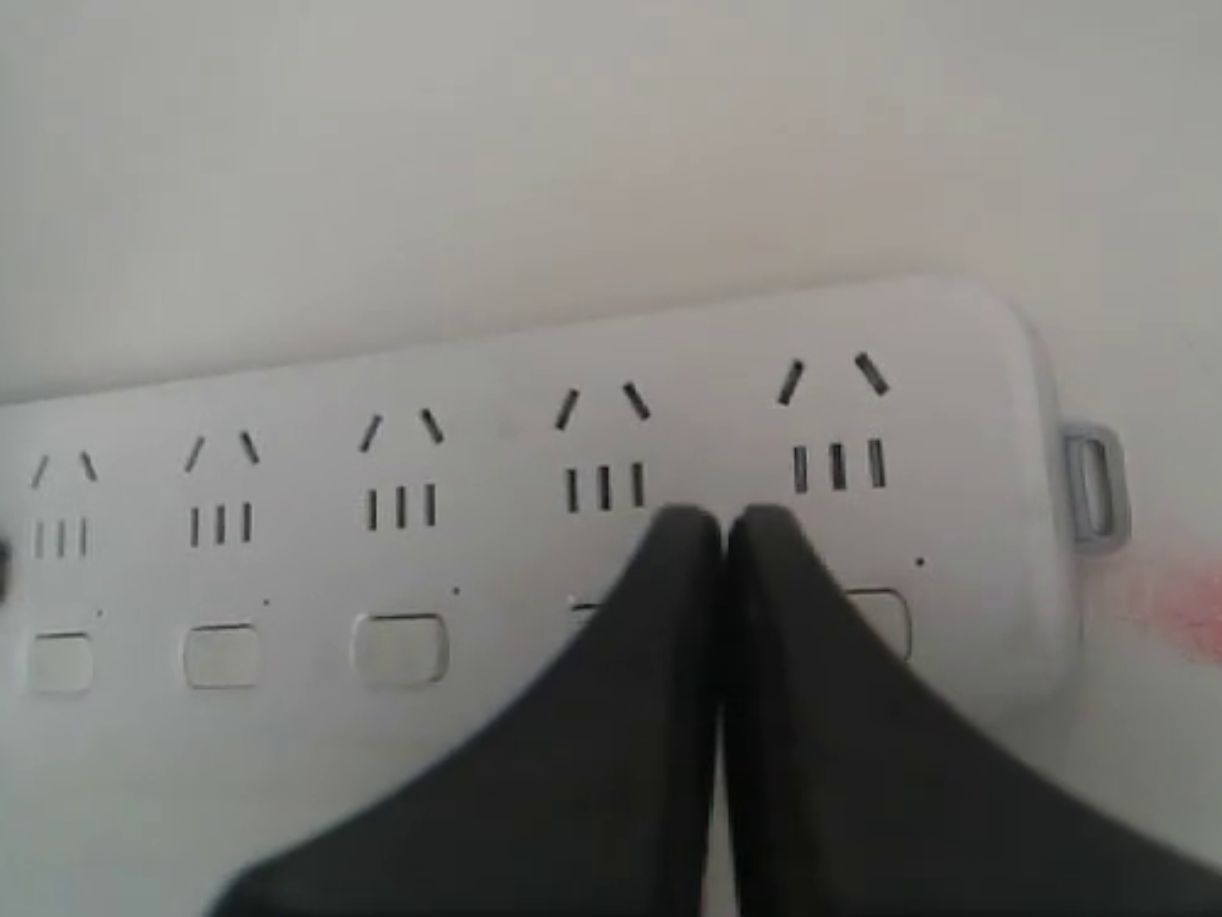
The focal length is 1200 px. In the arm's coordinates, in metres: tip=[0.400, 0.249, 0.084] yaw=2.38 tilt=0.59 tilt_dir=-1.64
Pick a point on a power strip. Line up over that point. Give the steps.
Power strip: pixel (348, 546)
Going straight down, the gripper lands at: (889, 579)
Offset right in the image: about -0.103 m
Offset up in the image: about -0.001 m
Image right, in the arm's axes = (cos(yaw), sin(yaw)) = (cos(2.38), sin(2.38)) = (-0.724, 0.690)
Image up, in the arm's axes = (-sin(yaw), cos(yaw)) = (-0.690, -0.724)
Move = offset right * image right + offset up * image up = -0.103 * (-0.724, 0.690) + (-0.001) * (-0.690, -0.724) = (0.075, -0.070) m
Target = tip + move = (0.400, 0.249) + (0.075, -0.070) = (0.475, 0.179) m
Distance to move = sqrt(0.075^2 + (-0.070)^2) = 0.103 m
Lined up already (within 0.02 m)? 0.103 >= 0.02, so no
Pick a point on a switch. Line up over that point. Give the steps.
Switch: pixel (402, 649)
Going straight down, the gripper lands at: (889, 579)
Offset right in the image: about -0.088 m
Offset up in the image: about -0.018 m
Image right, in the arm's axes = (cos(yaw), sin(yaw)) = (cos(2.38), sin(2.38)) = (-0.724, 0.690)
Image up, in the arm's axes = (-sin(yaw), cos(yaw)) = (-0.690, -0.724)
Move = offset right * image right + offset up * image up = -0.088 * (-0.724, 0.690) + (-0.018) * (-0.690, -0.724) = (0.076, -0.048) m
Target = tip + move = (0.400, 0.249) + (0.076, -0.048) = (0.476, 0.201) m
Distance to move = sqrt(0.076^2 + (-0.048)^2) = 0.090 m
Lined up already (within 0.02 m)? 0.090 >= 0.02, so no
